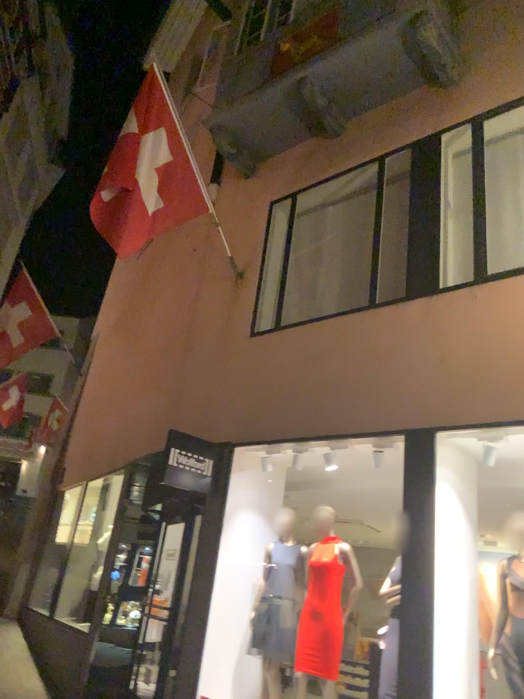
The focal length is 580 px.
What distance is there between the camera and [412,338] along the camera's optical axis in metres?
4.45

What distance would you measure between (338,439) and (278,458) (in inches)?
25.6

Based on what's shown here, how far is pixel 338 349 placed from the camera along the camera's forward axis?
15.9ft

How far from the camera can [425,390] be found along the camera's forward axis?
4.22m

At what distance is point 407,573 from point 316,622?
0.98 meters

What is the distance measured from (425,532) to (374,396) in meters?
1.08

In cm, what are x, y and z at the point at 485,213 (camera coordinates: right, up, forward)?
(173, 100, 448)

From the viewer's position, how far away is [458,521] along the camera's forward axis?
4.04 metres

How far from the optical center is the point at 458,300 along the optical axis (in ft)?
14.3

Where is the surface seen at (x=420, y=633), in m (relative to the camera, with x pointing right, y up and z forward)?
(0.98, -1.79, 3.58)

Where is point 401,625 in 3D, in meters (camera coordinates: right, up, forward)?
(0.88, -1.78, 3.66)

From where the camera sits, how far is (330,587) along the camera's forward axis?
4.35 m

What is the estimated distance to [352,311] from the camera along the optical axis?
499cm

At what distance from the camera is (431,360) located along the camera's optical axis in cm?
427

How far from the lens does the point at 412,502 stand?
3.97 m
